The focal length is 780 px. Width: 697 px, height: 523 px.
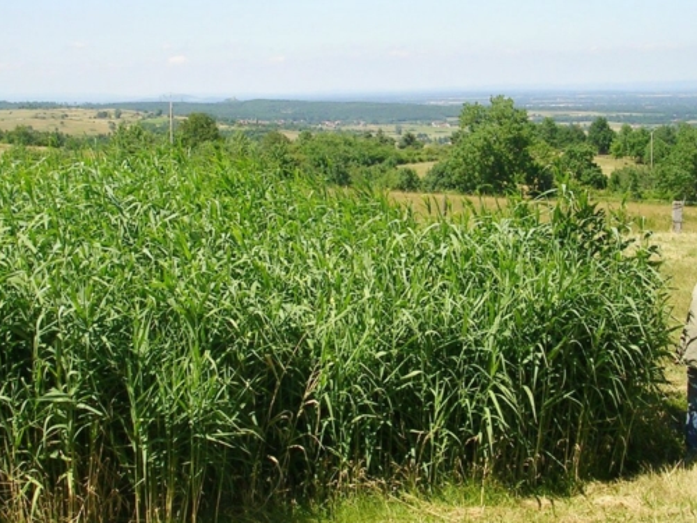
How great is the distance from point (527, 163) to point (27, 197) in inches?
1858

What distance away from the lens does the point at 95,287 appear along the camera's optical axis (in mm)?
4483

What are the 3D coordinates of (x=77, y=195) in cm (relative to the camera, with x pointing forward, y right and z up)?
(623, -219, 53)

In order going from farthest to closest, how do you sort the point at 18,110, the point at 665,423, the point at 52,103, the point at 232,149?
the point at 52,103 → the point at 18,110 → the point at 232,149 → the point at 665,423

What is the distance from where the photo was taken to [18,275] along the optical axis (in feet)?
14.2

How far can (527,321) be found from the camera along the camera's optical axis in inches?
199

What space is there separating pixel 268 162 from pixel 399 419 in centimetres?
420

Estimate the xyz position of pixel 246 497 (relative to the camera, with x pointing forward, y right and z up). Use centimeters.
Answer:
(468, -62, -142)

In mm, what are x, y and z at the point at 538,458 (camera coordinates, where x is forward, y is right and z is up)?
(5214, 1263, -1306)

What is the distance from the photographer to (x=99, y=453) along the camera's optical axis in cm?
417

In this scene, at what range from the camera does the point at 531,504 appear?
5.06 m

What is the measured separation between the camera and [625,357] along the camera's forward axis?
18.1ft

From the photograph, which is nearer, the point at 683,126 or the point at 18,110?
the point at 18,110

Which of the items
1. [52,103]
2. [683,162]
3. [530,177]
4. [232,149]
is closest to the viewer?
[530,177]

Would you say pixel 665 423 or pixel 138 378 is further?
pixel 665 423

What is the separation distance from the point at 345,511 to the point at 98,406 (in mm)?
1598

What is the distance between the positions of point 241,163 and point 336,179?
1.03 metres

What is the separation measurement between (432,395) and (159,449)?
1.72 meters

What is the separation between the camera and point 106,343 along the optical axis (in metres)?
4.12

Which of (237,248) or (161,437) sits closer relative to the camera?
(161,437)

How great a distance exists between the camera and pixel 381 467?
16.0 ft

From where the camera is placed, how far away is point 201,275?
482cm

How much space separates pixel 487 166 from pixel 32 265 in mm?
48035
